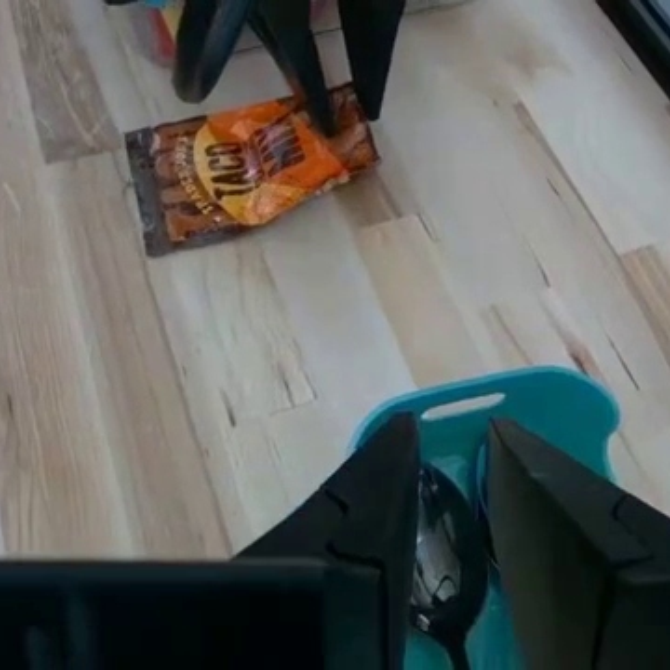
**In a 1x2 grid whose cells are indexed by decreasing x, which cell contains the small teal container at pixel x=549, y=399, column 1 or column 0?**
column 0

**If the camera were level and pointing due north, would the small teal container at pixel x=549, y=399 be toward the east or west?**
east

